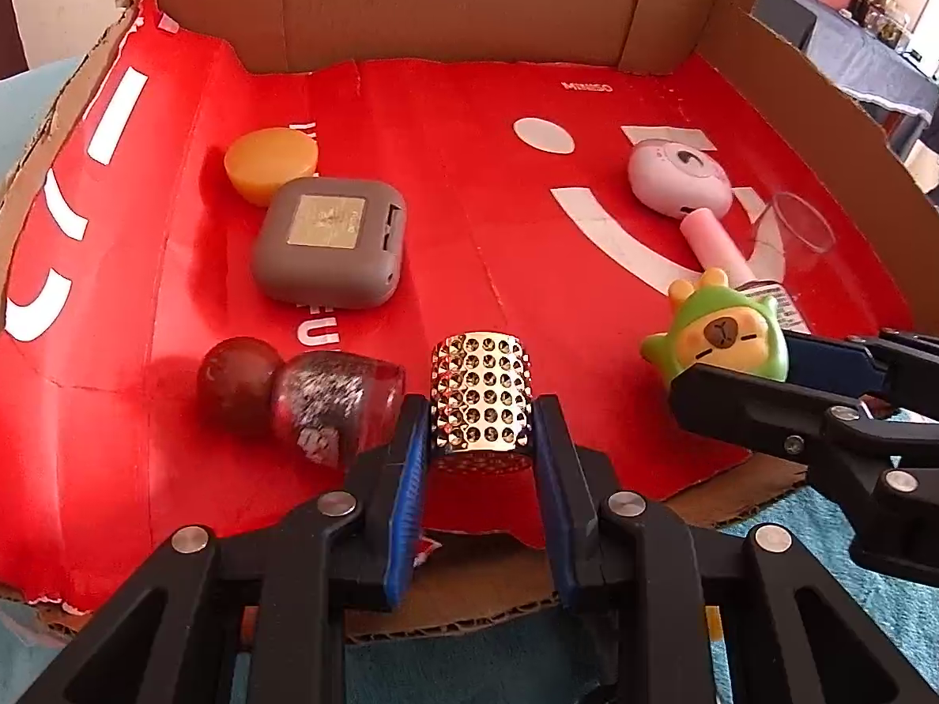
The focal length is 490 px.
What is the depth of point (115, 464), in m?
0.09
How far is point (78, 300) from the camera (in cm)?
10.8
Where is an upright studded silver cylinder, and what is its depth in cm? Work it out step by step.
Location: (480, 403)
Endpoints: (430, 394), (532, 395)
Size in pixels = √((532 - 430)² + (395 - 394)²) = 102 px
True size ≈ 2.4 cm
Distance = focal length · true size / size in pixels = 490 · 2.4 / 102 = 11.5 cm
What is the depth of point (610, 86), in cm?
28.9
